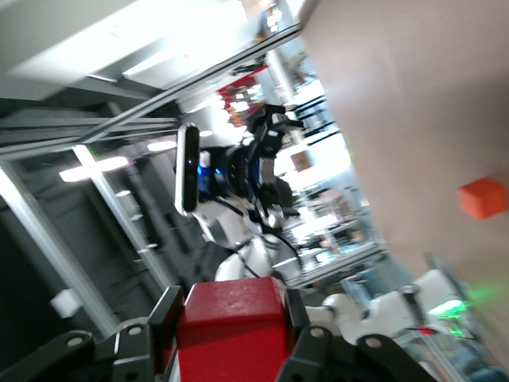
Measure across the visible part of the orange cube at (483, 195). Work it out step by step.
Physical span ≈ 7.3 cm
Endpoints: (478, 179), (490, 216)
Apparent span = √((490 - 478)² + (216 - 179)²) = 39 px
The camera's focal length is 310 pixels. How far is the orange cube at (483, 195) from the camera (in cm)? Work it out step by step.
Distance = focal length × physical span / apparent span = 310 × 7.3 / 39 = 58.0 cm
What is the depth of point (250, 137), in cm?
36.0
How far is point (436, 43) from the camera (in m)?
0.536
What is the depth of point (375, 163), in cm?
118.4
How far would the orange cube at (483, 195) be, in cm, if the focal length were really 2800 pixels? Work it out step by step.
Distance = focal length × physical span / apparent span = 2800 × 7.3 / 39 = 524.1 cm
